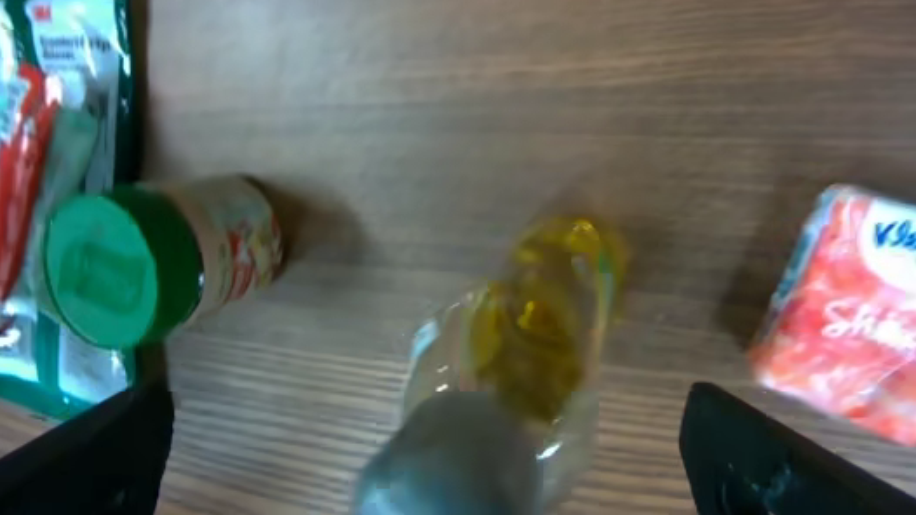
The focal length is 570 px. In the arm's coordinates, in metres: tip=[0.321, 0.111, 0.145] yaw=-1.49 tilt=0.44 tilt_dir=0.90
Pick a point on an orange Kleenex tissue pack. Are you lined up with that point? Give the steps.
Orange Kleenex tissue pack: at (871, 343)
Spot straight below the gripper: (549, 239)
Error right in the image ≈ 0.109 m
Error up in the image ≈ -0.022 m
Image right, in the arm's axes = (cos(yaw), sin(yaw)) = (cos(-1.49), sin(-1.49)) = (0.081, -0.997)
Image up, in the arm's axes = (-sin(yaw), cos(yaw)) = (0.997, 0.081)
Move = error right · image right + error up · image up = 0.109 · (0.081, -0.997) + (-0.022) · (0.997, 0.081) = (-0.013, -0.110) m
Target = tip + move = (0.321, 0.111) + (-0.013, -0.110) = (0.308, 0.001) m
Length of the move = √((-0.013)² + (-0.110)²) = 0.111 m
Lined up (within 0.02 m)? 0.111 ≥ 0.02, so no
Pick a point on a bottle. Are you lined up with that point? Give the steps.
Bottle: at (159, 249)
Spot straight below the gripper: (549, 239)
Error right in the image ≈ -0.138 m
Error up in the image ≈ 0.000 m
Image right, in the arm's axes = (cos(yaw), sin(yaw)) = (cos(-1.49), sin(-1.49)) = (0.081, -0.997)
Image up, in the arm's axes = (-sin(yaw), cos(yaw)) = (0.997, 0.081)
Move = error right · image right + error up · image up = -0.138 · (0.081, -0.997) + 0.000 · (0.997, 0.081) = (-0.011, 0.138) m
Target = tip + move = (0.321, 0.111) + (-0.011, 0.138) = (0.310, 0.249) m
Length of the move = √((-0.011)² + 0.138²) = 0.138 m
Lined up (within 0.02 m)? 0.138 ≥ 0.02, so no
